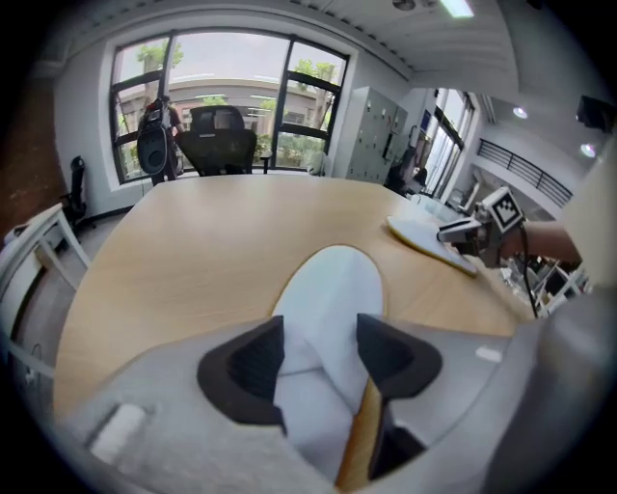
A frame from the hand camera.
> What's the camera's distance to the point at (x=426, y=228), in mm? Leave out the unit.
293
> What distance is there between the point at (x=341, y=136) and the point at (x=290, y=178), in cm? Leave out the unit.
199
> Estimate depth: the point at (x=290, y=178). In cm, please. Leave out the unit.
49
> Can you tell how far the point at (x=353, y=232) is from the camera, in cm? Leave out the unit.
26
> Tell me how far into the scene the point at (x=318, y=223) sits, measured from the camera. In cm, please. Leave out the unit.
26
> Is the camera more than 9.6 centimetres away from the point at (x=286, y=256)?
yes
